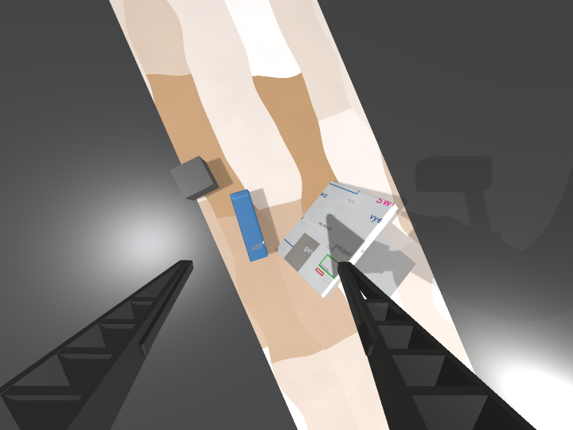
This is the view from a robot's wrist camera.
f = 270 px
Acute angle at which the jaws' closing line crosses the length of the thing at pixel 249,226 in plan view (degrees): 72
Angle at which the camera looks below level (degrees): 86
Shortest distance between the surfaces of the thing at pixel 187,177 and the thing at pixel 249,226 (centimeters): 1.8
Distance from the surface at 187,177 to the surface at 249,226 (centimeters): 7.9
